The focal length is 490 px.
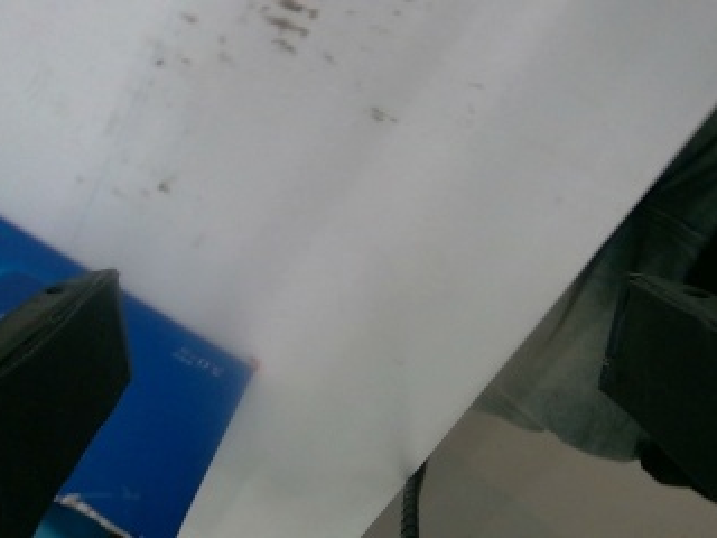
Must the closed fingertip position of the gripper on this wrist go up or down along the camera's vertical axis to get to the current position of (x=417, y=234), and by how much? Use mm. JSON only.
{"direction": "up", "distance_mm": 30}

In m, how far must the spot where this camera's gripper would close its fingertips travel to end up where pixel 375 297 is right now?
0.214

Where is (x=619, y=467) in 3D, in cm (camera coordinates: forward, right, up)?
(117.0, 59.9, -45.8)

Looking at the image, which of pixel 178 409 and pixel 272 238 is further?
pixel 272 238

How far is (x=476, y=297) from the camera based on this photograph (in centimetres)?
32.7

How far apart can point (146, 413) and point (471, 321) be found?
0.685ft

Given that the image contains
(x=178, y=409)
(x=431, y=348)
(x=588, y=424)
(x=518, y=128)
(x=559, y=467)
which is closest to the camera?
(x=178, y=409)

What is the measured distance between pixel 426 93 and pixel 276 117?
0.299 ft

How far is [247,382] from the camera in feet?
1.069

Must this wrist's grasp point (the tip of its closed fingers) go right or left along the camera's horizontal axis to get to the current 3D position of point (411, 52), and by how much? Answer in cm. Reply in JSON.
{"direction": "right", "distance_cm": 3.0}

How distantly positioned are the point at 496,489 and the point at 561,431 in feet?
2.631

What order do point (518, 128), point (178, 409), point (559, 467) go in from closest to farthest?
point (178, 409), point (518, 128), point (559, 467)

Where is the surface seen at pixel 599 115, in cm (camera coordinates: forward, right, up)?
(29.5, 14.0, 9.0)

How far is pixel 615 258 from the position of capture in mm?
464

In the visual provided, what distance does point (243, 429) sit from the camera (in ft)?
1.174

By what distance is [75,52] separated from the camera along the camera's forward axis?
0.285m

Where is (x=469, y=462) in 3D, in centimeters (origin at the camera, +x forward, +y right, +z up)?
(117.3, 25.9, -45.9)

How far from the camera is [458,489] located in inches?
47.16

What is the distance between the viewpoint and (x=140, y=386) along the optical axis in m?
0.262

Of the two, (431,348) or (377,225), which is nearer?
(377,225)

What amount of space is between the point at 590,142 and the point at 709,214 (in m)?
0.185

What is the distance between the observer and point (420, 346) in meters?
0.337

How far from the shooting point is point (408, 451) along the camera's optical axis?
360mm

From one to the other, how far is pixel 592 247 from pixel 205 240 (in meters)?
0.249

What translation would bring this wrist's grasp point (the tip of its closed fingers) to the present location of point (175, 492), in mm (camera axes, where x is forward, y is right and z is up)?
(105, -85, -97)

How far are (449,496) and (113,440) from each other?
3.742 ft
